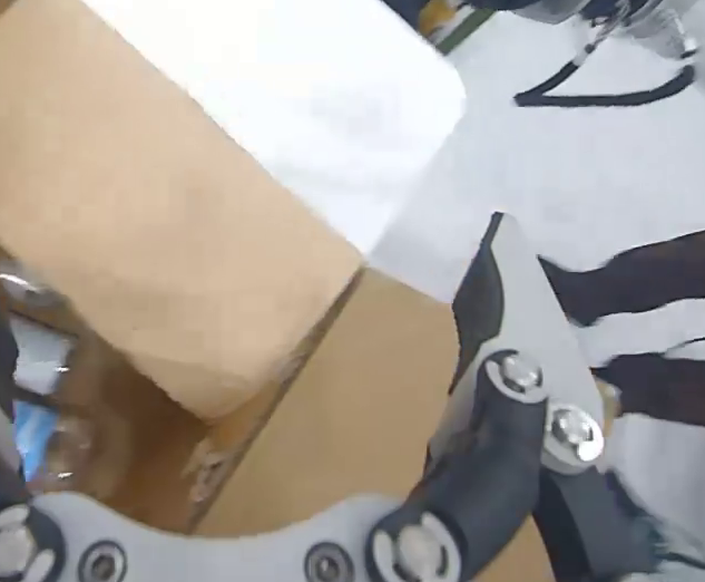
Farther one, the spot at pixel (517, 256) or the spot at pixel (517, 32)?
the spot at pixel (517, 32)

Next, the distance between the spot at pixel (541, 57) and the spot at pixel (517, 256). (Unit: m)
1.8 m

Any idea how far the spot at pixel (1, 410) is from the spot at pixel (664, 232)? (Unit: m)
1.9 m

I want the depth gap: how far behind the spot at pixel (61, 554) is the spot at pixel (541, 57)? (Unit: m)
1.6 m

